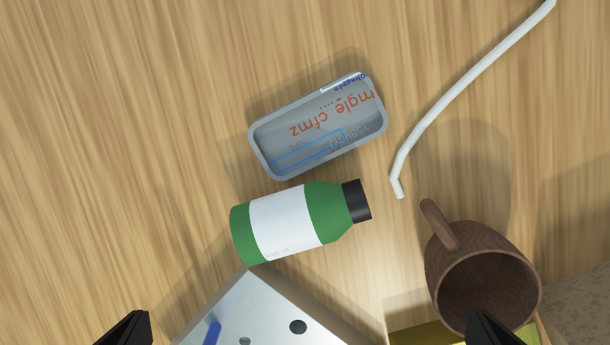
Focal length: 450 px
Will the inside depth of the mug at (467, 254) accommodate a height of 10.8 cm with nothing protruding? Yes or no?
No
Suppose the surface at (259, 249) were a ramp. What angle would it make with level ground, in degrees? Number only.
11
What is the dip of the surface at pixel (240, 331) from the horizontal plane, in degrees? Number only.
0
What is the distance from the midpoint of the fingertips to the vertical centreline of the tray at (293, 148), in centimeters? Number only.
1.4
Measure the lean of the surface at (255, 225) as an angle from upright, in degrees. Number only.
57
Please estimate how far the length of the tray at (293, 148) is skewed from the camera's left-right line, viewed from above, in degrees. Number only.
27
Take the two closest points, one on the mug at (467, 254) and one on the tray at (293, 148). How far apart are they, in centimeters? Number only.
5.3
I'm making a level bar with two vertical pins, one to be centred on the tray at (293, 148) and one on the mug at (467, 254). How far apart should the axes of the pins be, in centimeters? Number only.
15.3
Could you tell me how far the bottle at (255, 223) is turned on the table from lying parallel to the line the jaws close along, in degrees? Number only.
19
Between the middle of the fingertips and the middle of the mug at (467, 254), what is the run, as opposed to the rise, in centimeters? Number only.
14.4
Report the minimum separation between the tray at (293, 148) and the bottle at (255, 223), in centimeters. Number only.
0.6
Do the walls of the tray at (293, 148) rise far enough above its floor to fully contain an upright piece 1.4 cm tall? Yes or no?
No
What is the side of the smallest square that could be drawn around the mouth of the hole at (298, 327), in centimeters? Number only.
1.4
